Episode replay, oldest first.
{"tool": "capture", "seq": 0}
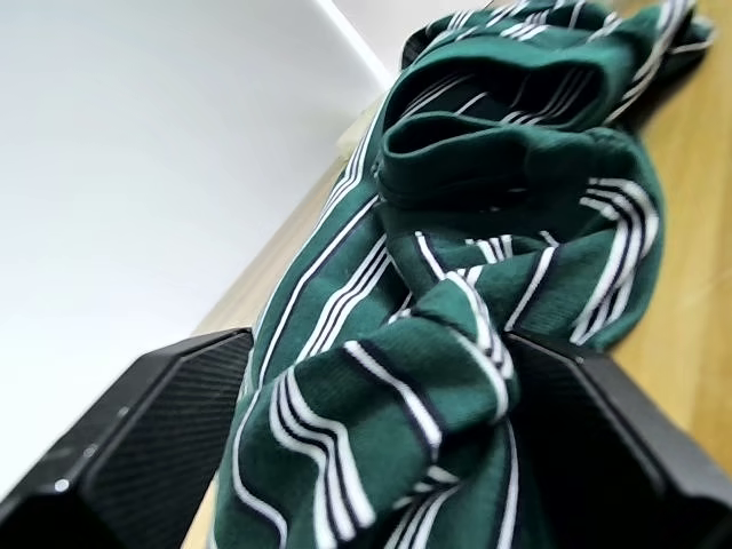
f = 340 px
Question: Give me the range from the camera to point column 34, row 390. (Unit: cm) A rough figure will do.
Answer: Looking through the camera, point column 34, row 390 is about 48 centimetres away.

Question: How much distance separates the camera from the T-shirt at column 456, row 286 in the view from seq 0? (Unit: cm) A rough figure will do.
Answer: The picture puts the T-shirt at column 456, row 286 in the view from seq 0 at a depth of 8 centimetres.

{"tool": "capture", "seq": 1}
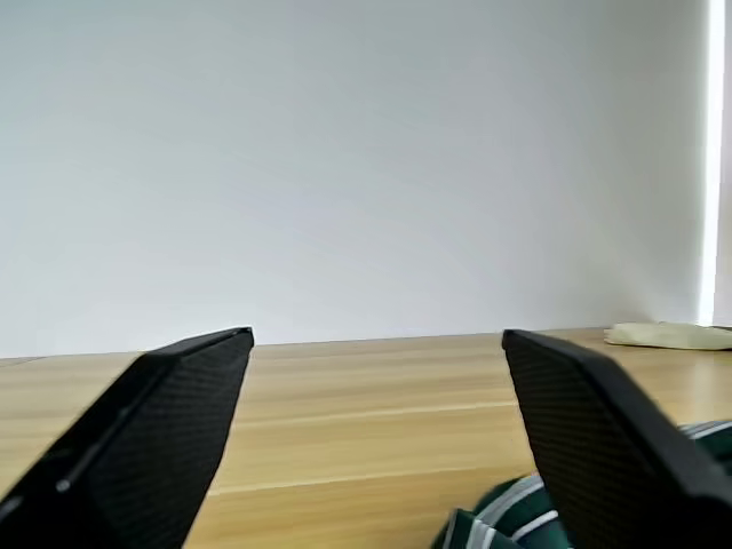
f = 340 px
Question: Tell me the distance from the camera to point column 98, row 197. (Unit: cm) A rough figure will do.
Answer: The scene depth at point column 98, row 197 is 61 centimetres.

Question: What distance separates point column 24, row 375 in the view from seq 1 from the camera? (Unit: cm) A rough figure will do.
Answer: The range from the camera to point column 24, row 375 in the view from seq 1 is 49 centimetres.

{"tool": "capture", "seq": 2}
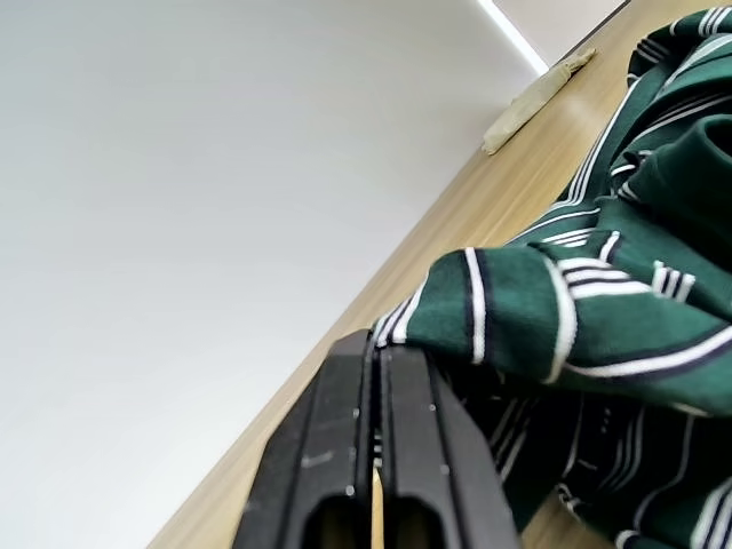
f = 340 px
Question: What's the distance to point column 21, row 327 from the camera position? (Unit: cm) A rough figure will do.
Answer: The picture puts point column 21, row 327 at a depth of 51 centimetres.

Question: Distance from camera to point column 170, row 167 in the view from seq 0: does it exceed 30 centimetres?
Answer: yes

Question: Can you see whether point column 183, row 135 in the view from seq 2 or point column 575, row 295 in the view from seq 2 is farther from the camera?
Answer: As for point column 183, row 135 in the view from seq 2 and point column 575, row 295 in the view from seq 2, the farther away is point column 183, row 135 in the view from seq 2.

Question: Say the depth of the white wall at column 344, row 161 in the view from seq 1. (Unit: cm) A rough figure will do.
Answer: The depth of the white wall at column 344, row 161 in the view from seq 1 is 64 centimetres.

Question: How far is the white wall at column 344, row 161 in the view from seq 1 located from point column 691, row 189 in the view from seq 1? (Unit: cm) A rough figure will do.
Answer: From the white wall at column 344, row 161 in the view from seq 1 to point column 691, row 189 in the view from seq 1 it is 76 centimetres.

